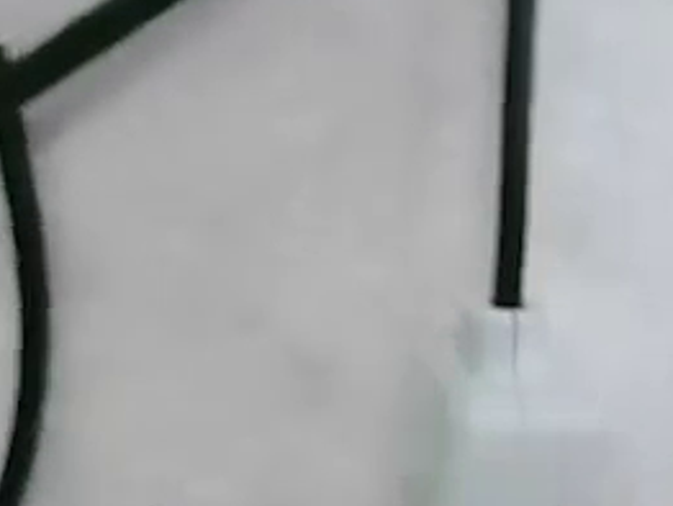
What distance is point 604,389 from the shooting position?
14.1 centimetres

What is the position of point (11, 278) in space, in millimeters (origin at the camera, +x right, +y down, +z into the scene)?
(-38, 3, 133)

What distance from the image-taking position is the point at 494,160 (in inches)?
5.23

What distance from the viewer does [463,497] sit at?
144 millimetres

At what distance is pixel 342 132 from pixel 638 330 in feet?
0.14

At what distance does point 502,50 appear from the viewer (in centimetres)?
13.0

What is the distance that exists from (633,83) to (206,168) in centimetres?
4.7

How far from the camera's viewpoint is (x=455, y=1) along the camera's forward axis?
0.13 meters

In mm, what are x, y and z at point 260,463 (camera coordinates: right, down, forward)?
(-9, 26, 141)

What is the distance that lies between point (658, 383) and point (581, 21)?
4.4cm

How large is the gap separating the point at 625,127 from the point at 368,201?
29mm

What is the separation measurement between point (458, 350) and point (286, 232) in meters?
0.03

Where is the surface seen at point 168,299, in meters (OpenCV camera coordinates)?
(-0.020, 0.005, 0.135)

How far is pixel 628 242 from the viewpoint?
136 millimetres

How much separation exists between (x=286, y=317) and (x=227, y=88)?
0.090ft

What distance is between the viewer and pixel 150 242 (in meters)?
0.13

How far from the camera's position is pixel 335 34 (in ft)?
0.42

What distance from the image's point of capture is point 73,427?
139 mm
